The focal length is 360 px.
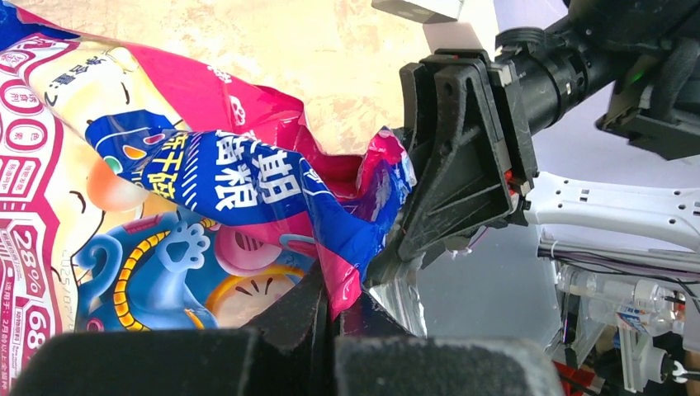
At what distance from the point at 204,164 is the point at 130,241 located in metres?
0.070

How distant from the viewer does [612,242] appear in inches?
28.65

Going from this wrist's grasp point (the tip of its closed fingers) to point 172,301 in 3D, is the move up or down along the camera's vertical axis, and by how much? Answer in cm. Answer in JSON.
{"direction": "down", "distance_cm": 2.4}

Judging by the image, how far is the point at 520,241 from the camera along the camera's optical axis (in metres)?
0.774

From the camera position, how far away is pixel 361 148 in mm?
499

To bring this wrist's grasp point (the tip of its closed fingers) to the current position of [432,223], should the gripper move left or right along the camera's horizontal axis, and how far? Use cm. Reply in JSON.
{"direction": "right", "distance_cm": 5.7}

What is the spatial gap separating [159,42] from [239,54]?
0.260ft

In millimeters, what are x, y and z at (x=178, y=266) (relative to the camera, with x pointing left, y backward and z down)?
(86, -172, 32)

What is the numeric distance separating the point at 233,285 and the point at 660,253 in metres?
0.814

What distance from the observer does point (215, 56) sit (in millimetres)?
373

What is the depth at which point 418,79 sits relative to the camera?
226 mm

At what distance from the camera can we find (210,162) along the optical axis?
0.475 feet

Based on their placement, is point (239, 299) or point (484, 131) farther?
point (484, 131)

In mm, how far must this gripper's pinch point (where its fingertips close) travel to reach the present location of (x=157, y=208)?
101

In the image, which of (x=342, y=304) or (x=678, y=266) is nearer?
(x=342, y=304)

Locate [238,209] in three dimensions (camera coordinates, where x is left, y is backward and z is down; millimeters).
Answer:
(46, -140, 3)

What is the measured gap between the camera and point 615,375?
4.579 feet

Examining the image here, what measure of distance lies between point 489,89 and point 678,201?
0.353 m

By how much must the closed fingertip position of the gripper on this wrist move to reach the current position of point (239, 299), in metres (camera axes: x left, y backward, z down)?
(0.047, -0.018, 0.022)

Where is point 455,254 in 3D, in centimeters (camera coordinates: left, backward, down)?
(-17.6, -62.7, 9.4)

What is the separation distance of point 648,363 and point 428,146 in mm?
1505

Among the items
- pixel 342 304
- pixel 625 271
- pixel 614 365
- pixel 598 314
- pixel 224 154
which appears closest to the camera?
pixel 342 304

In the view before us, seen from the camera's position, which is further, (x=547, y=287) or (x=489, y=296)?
(x=547, y=287)

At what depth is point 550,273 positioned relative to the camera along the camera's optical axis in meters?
0.869

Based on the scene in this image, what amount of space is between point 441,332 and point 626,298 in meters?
0.508

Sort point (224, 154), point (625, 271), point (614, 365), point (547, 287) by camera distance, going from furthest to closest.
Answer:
point (614, 365), point (547, 287), point (625, 271), point (224, 154)

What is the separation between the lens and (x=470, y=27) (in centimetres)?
18.9
